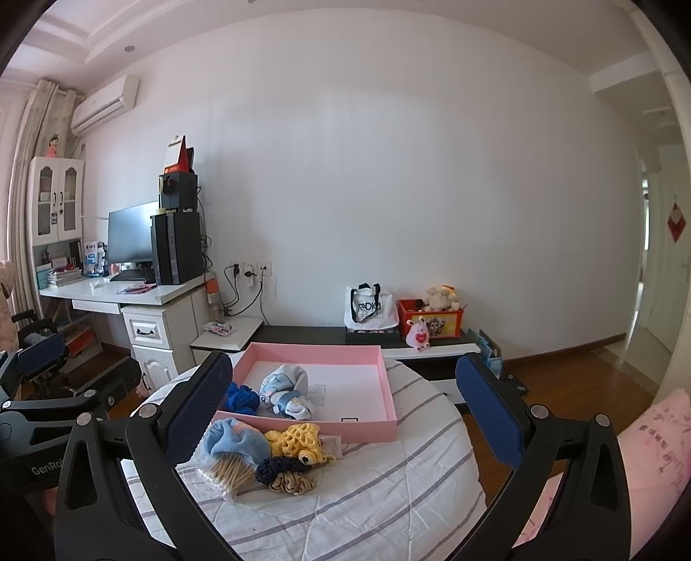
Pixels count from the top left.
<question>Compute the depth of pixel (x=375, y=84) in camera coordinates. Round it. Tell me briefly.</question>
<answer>Along the camera's viewing axis, pixel (x=375, y=84) is 131 centimetres out.</answer>
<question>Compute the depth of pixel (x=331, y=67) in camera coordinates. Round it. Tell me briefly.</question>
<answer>Along the camera's viewing axis, pixel (x=331, y=67) is 129 centimetres out.</answer>
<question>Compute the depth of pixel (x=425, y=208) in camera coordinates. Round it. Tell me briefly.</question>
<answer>Along the camera's viewing axis, pixel (x=425, y=208) is 147 centimetres out.</answer>
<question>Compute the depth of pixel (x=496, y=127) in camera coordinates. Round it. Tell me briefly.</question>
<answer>Along the camera's viewing axis, pixel (x=496, y=127) is 133 centimetres out.</answer>
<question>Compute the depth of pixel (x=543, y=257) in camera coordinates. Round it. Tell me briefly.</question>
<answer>Along the camera's viewing axis, pixel (x=543, y=257) is 150 centimetres out.</answer>
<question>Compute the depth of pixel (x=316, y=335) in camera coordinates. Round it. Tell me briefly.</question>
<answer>Along the camera's viewing axis, pixel (x=316, y=335) is 152 centimetres out.</answer>
